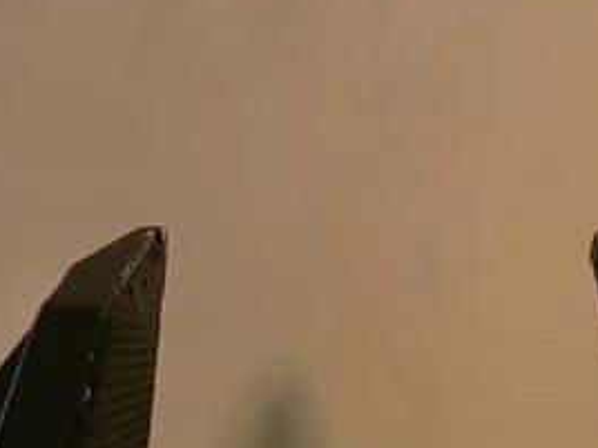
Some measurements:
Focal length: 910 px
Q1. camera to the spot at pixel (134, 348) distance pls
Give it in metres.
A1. 0.093

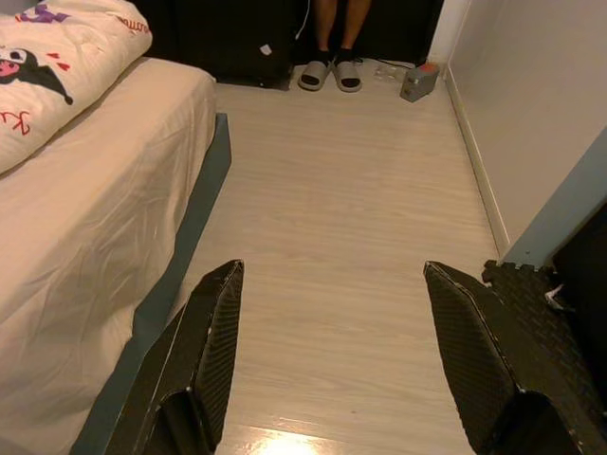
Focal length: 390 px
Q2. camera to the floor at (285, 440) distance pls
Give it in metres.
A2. 0.788

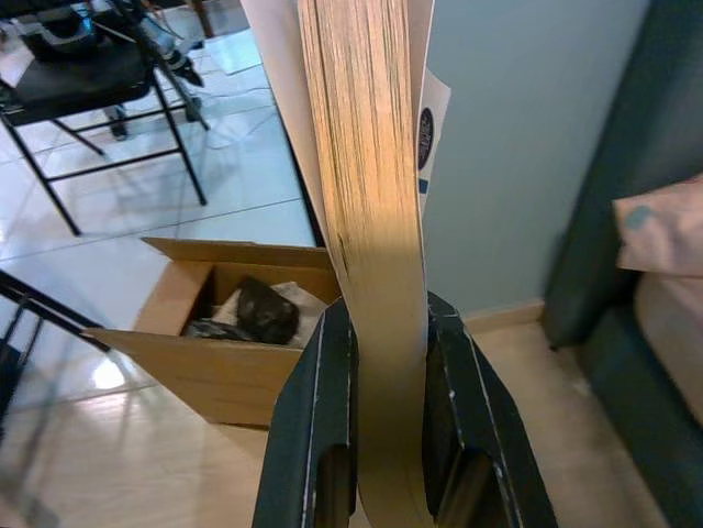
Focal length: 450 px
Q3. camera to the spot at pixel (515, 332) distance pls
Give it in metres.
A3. 0.958

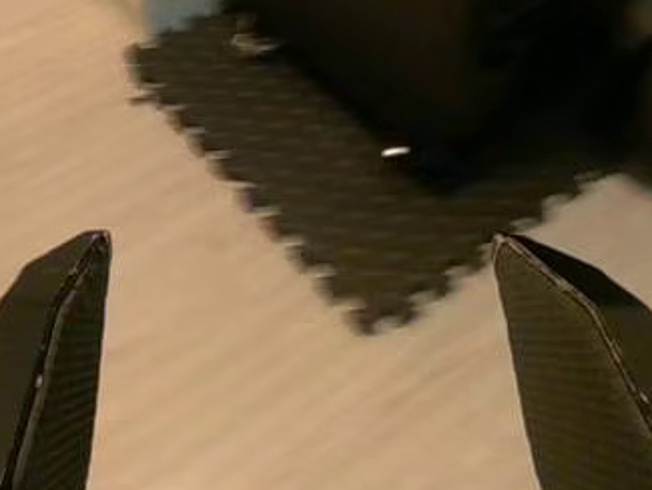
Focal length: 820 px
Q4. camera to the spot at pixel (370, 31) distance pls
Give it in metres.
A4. 0.925

